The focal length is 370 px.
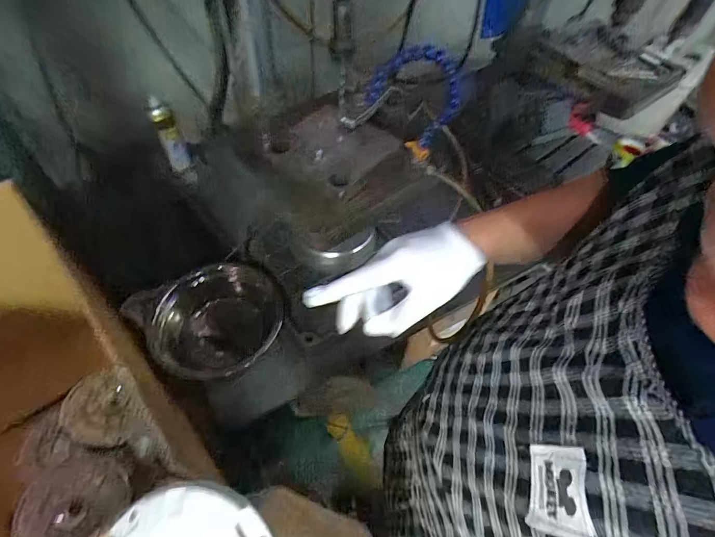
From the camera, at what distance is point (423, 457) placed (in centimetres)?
37.0

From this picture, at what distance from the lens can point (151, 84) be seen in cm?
94.2

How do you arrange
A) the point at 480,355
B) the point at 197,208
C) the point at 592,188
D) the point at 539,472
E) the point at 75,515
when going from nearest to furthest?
the point at 539,472
the point at 480,355
the point at 592,188
the point at 75,515
the point at 197,208

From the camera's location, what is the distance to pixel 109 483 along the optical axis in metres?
0.562

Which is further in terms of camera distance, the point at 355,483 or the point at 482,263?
the point at 355,483

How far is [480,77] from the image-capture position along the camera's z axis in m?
0.869

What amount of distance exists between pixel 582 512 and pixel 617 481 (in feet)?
0.082

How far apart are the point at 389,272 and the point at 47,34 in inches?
37.69

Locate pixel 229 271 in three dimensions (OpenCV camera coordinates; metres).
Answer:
(-0.254, 0.007, 0.739)

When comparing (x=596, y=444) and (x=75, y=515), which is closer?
(x=596, y=444)

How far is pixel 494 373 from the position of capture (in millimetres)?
300

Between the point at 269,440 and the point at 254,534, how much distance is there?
105.8 cm

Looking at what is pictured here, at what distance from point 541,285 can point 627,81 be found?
0.717 m

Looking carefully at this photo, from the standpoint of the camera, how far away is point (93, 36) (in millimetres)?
856

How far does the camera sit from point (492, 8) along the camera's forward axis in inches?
41.27

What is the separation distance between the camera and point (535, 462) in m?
0.223

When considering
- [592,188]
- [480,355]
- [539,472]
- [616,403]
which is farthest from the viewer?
[592,188]

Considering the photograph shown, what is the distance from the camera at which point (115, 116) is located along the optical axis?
2.888ft

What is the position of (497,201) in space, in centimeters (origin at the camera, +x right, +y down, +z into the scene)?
(38.0, -18.1, 100.4)

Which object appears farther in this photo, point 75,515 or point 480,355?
point 75,515

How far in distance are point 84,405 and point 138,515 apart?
0.459m

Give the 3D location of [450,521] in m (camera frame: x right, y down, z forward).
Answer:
(0.081, 0.220, 0.323)

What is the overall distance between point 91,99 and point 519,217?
3.228 feet
